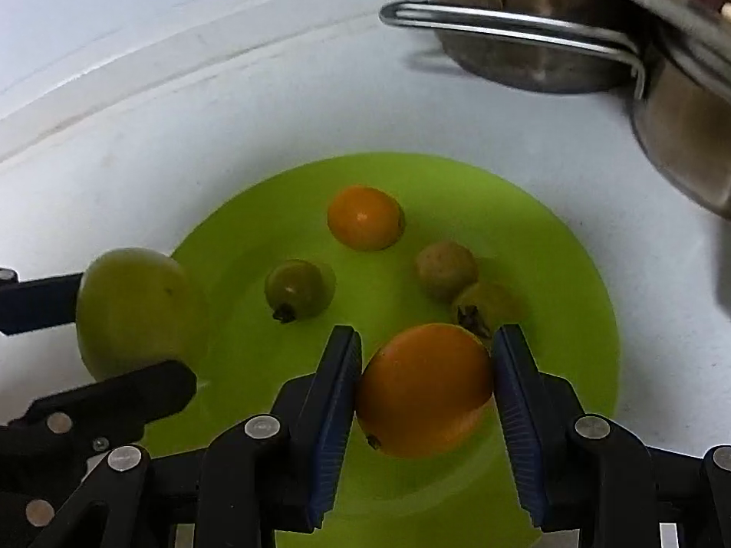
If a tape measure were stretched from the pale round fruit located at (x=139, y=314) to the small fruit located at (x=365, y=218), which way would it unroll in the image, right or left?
Right.
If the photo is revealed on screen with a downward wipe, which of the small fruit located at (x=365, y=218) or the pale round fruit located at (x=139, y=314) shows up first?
The small fruit.
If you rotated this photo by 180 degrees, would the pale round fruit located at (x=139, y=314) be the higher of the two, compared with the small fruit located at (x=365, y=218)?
Yes.
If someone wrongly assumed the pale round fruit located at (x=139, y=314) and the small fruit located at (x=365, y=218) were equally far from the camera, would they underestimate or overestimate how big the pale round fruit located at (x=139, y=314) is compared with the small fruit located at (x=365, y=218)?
Overestimate.
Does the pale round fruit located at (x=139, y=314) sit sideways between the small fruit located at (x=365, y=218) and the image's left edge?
Yes.
